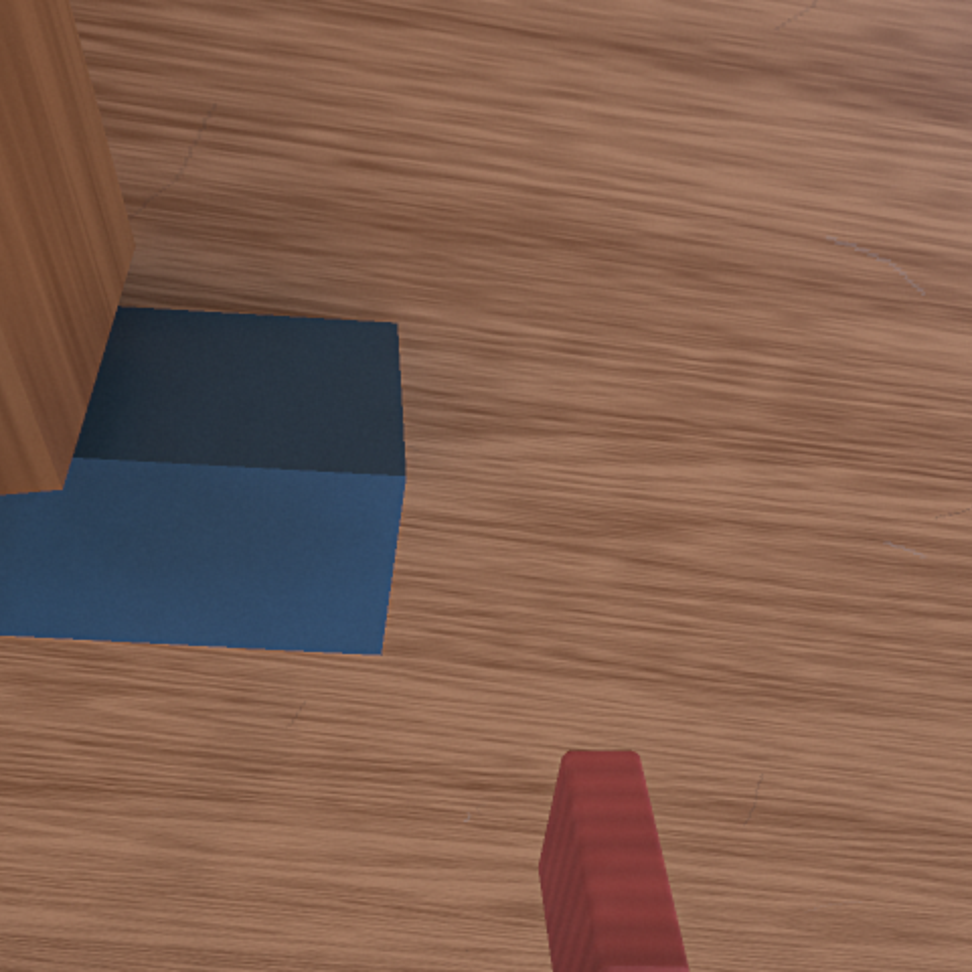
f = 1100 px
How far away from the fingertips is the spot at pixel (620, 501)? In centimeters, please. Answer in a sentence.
The gap between the jaw tips and the spot at pixel (620, 501) is about 8.9 cm.

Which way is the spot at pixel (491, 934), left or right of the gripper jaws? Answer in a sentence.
The side of the gripper that the spot at pixel (491, 934) is on is the right.

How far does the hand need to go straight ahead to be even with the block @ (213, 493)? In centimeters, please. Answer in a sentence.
The approach depth from the fingertips to the block @ (213, 493) is about 3.6 cm.

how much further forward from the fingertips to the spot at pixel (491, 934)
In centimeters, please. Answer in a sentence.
The fingertips would draw even with the spot at pixel (491, 934) after a forward move of 6.5 cm.

